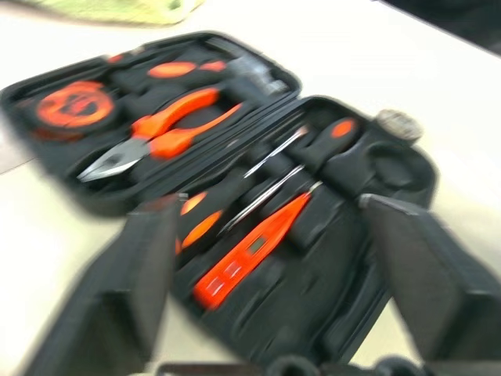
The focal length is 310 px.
Estimate the camera's range to the small orange tester screwdriver at x=216, y=285.
[A] 310 mm
[B] 164 mm
-> B
Can you estimate how wide the small orange tester screwdriver at x=216, y=285 actually is? I need it in millimetres.
-> 17 mm
